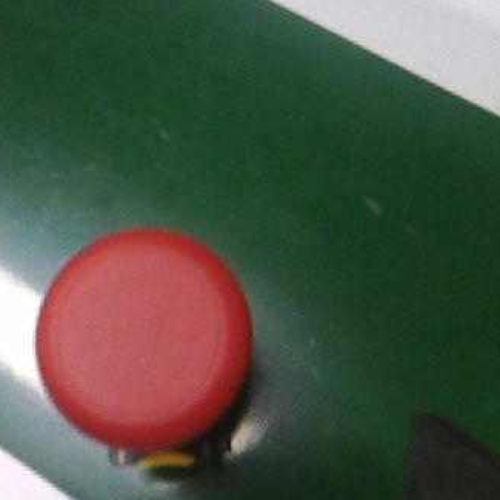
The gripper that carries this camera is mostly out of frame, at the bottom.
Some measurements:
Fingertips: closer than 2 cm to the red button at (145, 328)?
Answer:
No.
